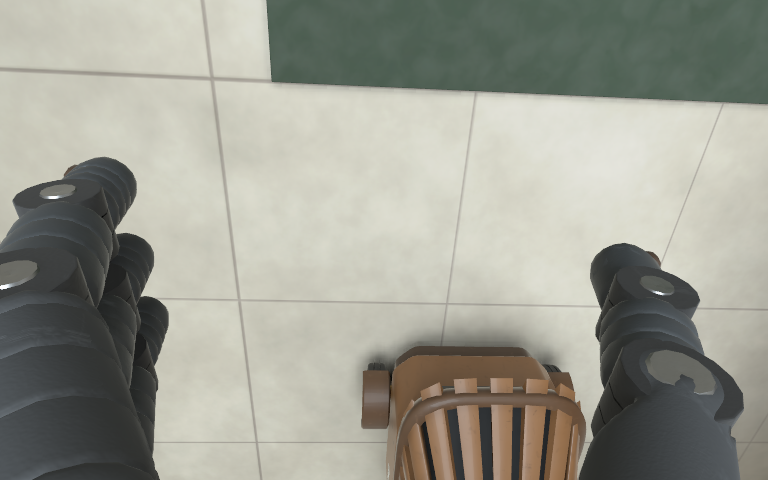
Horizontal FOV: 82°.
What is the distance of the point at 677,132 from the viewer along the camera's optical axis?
0.814 m

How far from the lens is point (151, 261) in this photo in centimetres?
12.8

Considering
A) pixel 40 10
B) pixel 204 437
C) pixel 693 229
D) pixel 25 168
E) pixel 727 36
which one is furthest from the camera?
pixel 204 437

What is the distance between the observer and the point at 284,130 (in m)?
0.786

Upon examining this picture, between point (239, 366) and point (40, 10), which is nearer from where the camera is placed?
point (40, 10)

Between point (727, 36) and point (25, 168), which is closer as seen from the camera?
point (727, 36)

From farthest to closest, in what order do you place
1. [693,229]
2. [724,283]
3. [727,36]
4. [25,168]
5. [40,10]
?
[724,283], [693,229], [25,168], [727,36], [40,10]

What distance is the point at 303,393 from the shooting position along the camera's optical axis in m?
1.080

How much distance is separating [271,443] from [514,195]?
2.885 ft

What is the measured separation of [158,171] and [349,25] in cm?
43.3

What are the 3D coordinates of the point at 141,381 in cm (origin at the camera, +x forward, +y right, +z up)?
(11.2, -6.2, -3.6)

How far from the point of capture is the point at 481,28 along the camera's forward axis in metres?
0.715

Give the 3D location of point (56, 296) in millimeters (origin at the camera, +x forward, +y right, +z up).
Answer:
(64, -48, -8)

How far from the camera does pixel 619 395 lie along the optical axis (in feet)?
0.286

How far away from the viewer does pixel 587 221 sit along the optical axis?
0.892 m

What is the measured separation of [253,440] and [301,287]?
0.498 metres

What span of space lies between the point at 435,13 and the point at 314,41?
0.199 m

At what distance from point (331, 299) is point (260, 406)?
0.370 meters

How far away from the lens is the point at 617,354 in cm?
9.8

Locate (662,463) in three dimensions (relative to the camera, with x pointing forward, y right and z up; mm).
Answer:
(68, 43, -34)

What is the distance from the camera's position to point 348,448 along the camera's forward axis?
117.7cm

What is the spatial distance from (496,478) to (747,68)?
0.817m

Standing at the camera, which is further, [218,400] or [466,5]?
[218,400]
